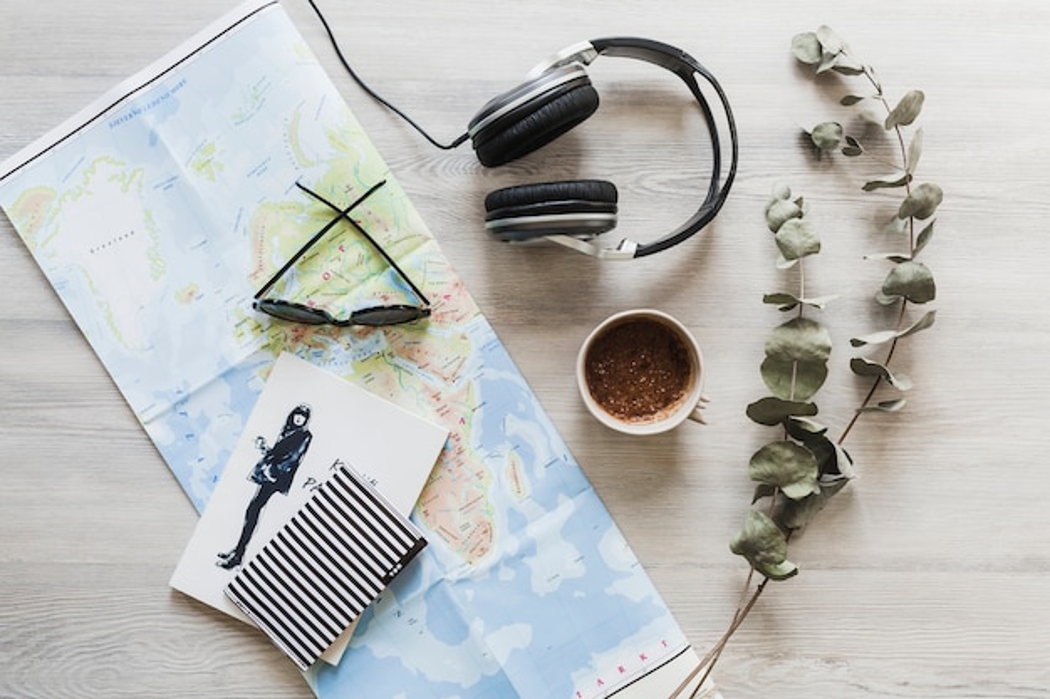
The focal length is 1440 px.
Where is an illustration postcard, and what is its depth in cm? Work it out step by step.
Location: (299, 465)
Edge pixels: (171, 579), (386, 401)
Size in the image = √((386 − 171)² + (579 − 401)²) = 279 px
Actual size ≈ 19.9 cm
Distance = focal length × actual size ÷ size in the image = 1440 × 19.9 ÷ 279 = 102.7 cm
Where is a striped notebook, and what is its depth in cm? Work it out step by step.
Location: (324, 565)
Edge pixels: (264, 631), (386, 502)
Size in the image = √((386 − 264)² + (631 − 502)²) = 178 px
Actual size ≈ 12.5 cm
Distance = focal length × actual size ÷ size in the image = 1440 × 12.5 ÷ 178 = 101.1 cm
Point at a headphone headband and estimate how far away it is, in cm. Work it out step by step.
Location: (690, 79)
Edge pixels: (636, 37), (685, 238)
Size in the image = √((685 − 636)² + (238 − 37)²) = 207 px
Actual size ≈ 14.3 cm
Distance = focal length × actual size ÷ size in the image = 1440 × 14.3 ÷ 207 = 99.5 cm
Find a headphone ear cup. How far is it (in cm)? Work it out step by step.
Location: (552, 210)
Edge pixels: (485, 215), (616, 203)
Size in the image = √((616 − 485)² + (215 − 203)²) = 132 px
Actual size ≈ 8.9 cm
Distance = focal length × actual size ÷ size in the image = 1440 × 8.9 ÷ 132 = 97.1 cm
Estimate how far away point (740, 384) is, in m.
1.028
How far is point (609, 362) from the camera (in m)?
1.003
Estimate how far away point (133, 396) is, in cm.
102.6
